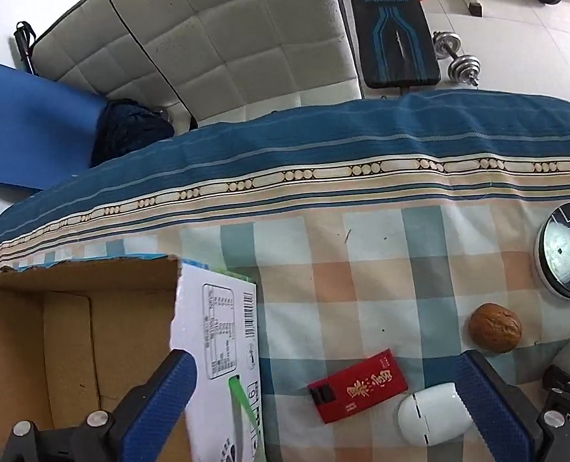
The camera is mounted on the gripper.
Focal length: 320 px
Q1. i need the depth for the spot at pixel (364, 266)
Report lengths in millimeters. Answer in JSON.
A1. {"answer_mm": 221}

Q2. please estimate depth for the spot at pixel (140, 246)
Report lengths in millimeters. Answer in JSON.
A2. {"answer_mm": 286}

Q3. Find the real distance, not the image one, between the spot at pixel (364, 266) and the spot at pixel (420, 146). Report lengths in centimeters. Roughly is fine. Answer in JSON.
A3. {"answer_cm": 11}

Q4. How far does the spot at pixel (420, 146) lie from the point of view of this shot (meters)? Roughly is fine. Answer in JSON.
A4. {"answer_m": 0.23}

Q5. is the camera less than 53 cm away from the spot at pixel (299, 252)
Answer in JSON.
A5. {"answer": true}

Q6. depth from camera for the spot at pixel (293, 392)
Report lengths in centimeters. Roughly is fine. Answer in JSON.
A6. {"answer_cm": 22}

